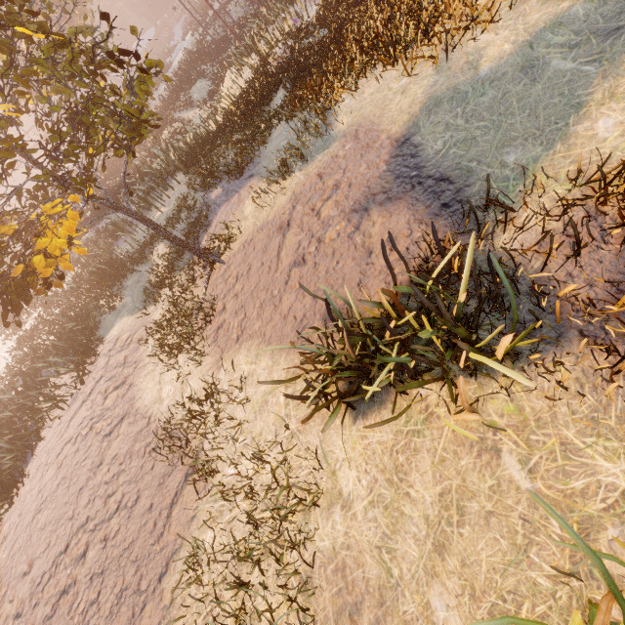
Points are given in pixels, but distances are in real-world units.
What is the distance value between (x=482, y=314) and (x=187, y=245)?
6.92 meters

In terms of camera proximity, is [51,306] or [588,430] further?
[51,306]

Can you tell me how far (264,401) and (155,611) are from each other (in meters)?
3.09

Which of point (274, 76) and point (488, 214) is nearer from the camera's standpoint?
point (488, 214)

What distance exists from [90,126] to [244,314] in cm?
404

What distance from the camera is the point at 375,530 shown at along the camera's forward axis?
336 cm

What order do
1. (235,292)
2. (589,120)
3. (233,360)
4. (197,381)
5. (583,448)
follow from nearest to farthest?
(583,448) < (589,120) < (233,360) < (197,381) < (235,292)

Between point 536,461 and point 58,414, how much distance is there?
10444mm

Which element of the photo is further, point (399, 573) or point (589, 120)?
point (589, 120)

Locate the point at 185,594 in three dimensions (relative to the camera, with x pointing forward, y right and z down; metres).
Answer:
(4.25, -1.73, 3.84)

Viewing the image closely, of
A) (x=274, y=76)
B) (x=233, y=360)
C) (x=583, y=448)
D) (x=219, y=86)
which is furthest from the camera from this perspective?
(x=219, y=86)

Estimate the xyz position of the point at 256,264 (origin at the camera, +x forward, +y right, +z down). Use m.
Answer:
(7.15, -1.29, -1.11)

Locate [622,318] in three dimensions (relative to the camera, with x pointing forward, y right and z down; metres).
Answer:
(2.75, 2.72, 0.06)

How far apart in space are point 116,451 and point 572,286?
8270 mm

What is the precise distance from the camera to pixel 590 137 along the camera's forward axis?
3.49 meters

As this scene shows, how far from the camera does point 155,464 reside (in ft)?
19.6

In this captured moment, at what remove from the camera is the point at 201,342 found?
724 centimetres

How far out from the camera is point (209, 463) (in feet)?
17.4

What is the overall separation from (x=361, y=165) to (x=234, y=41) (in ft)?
84.3

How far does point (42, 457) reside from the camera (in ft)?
26.1

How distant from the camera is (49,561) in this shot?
5.76 m

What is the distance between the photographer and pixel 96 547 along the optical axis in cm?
546

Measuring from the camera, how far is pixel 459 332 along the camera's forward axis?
3137mm
